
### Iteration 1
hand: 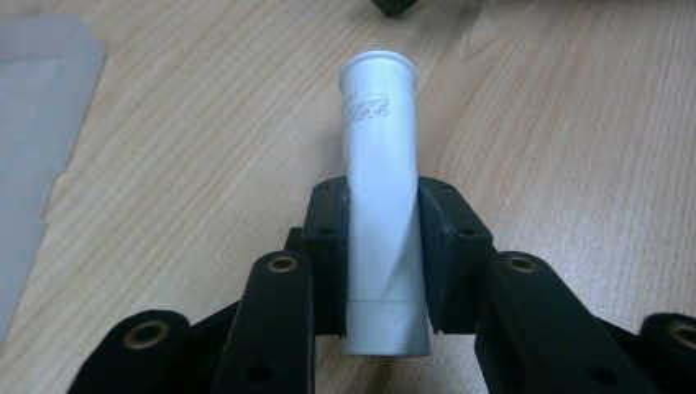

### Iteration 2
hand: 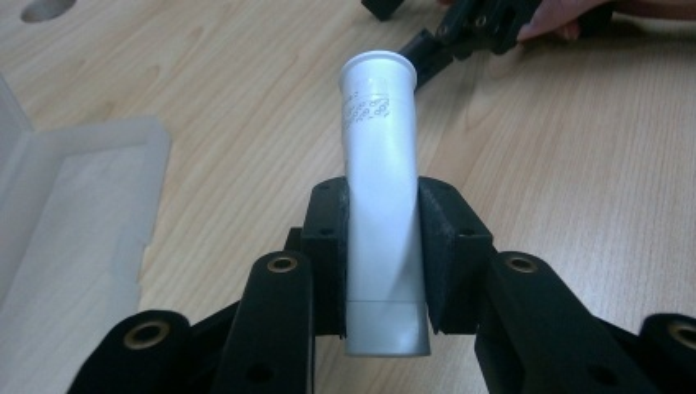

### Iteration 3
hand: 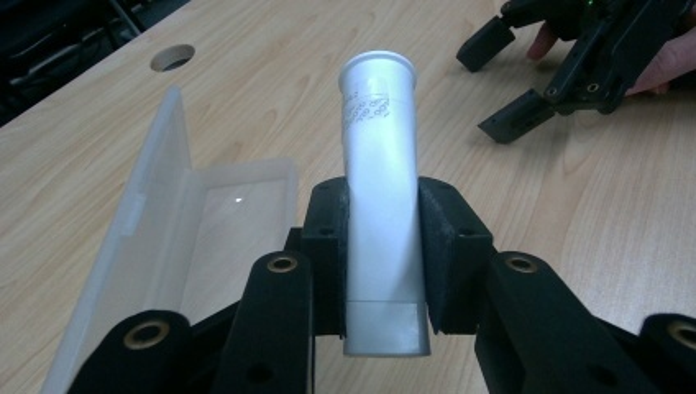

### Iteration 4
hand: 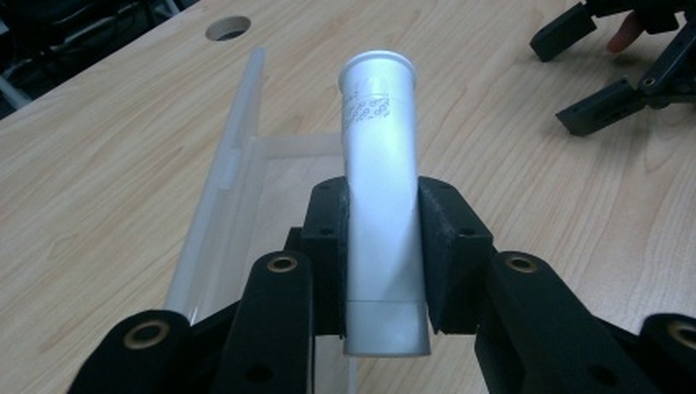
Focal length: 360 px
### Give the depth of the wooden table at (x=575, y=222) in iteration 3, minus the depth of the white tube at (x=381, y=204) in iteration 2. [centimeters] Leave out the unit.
10.8

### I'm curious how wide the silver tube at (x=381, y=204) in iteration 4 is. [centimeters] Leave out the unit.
1.9

